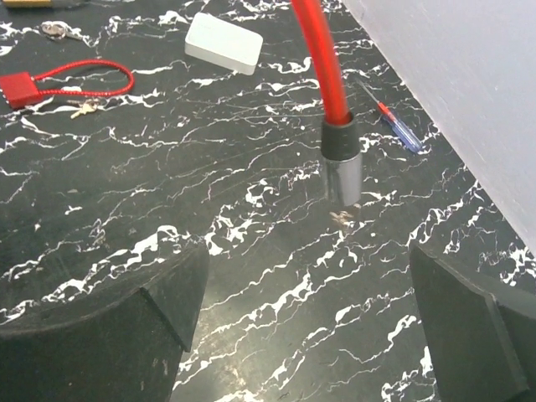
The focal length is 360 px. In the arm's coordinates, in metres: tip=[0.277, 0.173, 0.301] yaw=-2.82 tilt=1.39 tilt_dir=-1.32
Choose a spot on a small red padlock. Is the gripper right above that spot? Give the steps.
Small red padlock: pixel (19, 86)
Where the gripper would land: (214, 344)
Offset right in the picture ≈ -0.248 m
Offset up in the picture ≈ 0.256 m
Picture right, in the arm's axes = (cos(yaw), sin(yaw)) = (cos(-2.82), sin(-2.82)) = (-0.949, -0.316)
Picture up, in the arm's axes = (-sin(yaw), cos(yaw)) = (0.316, -0.949)
Move = offset right × picture right + offset up × picture up = -0.248 × (-0.949, -0.316) + 0.256 × (0.316, -0.949) = (0.316, -0.165) m
Target = tip + move = (0.277, 0.173) + (0.316, -0.165) = (0.593, 0.008) m
Distance to move = √(0.316² + (-0.165)²) = 0.356 m
Lined up (within 0.02 m)? 0.356 ≥ 0.02, so no
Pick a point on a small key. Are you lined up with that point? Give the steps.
Small key: pixel (84, 106)
Where the gripper would land: (214, 344)
Offset right in the picture ≈ -0.187 m
Offset up in the picture ≈ 0.261 m
Picture right, in the arm's axes = (cos(yaw), sin(yaw)) = (cos(-2.82), sin(-2.82)) = (-0.949, -0.316)
Picture up, in the arm's axes = (-sin(yaw), cos(yaw)) = (0.316, -0.949)
Move = offset right × picture right + offset up × picture up = -0.187 × (-0.949, -0.316) + 0.261 × (0.316, -0.949) = (0.260, -0.189) m
Target = tip + move = (0.277, 0.173) + (0.260, -0.189) = (0.537, -0.016) m
Distance to move = √(0.260² + (-0.189)²) = 0.321 m
Lined up (within 0.02 m)? 0.321 ≥ 0.02, so no
